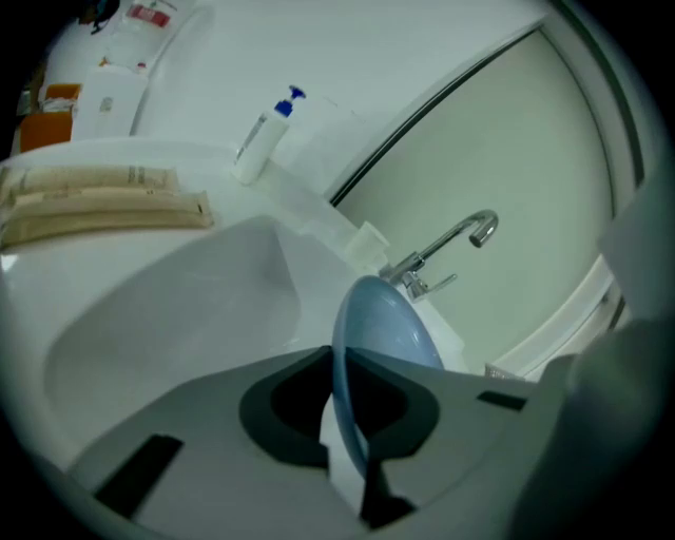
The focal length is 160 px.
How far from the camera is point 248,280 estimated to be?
0.26m

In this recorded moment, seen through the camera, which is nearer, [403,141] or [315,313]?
[315,313]

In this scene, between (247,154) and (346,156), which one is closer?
(247,154)

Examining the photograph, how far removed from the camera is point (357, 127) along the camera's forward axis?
0.27 meters

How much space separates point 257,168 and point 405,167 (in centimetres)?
41.0

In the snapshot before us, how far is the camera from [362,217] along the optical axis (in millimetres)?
496

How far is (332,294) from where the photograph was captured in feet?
1.05

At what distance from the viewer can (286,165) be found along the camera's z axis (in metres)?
0.32

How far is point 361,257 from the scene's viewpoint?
309mm

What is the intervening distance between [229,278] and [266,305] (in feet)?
0.28

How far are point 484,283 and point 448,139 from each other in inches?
22.76

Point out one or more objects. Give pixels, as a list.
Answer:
- plate [372, 323]

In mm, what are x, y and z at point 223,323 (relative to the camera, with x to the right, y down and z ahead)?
(-159, 75, 191)

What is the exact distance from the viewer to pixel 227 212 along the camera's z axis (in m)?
0.18

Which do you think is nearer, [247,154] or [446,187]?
[247,154]

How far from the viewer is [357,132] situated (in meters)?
0.28

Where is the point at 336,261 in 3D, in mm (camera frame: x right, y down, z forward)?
(2, -17, 295)

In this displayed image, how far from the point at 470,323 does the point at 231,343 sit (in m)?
0.96
